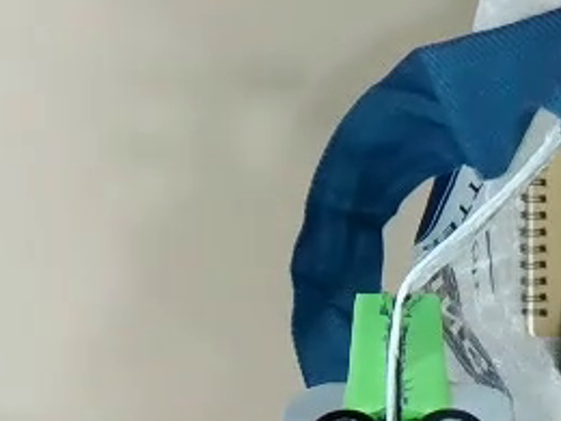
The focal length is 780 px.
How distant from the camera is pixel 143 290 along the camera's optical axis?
0.416 meters

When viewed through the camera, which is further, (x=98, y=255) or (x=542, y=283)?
(x=98, y=255)

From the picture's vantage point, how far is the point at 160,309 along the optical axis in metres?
0.416

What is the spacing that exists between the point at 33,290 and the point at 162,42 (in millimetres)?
155

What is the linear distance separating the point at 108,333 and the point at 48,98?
0.427 ft

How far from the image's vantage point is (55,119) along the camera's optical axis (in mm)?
413

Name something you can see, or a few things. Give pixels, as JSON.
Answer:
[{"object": "navy strap", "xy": [460, 115]}]

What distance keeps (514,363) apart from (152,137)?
21.6cm

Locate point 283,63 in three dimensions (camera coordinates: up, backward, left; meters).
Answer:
(0.074, -0.394, -0.001)

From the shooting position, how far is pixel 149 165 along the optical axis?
16.08 inches

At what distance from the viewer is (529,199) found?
0.367m

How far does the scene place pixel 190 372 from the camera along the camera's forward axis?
1.368 ft

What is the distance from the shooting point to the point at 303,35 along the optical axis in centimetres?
39.1

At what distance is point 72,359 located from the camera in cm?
42.6

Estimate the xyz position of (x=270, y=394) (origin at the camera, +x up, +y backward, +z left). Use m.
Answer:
(-0.098, -0.413, 0.007)

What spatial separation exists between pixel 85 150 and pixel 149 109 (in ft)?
0.140
